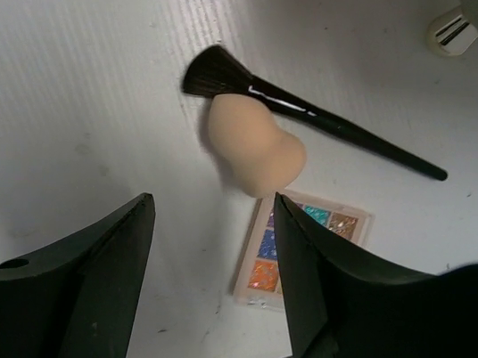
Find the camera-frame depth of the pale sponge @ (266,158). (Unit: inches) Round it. 7 in
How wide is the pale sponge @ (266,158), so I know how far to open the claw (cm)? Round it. 3 cm
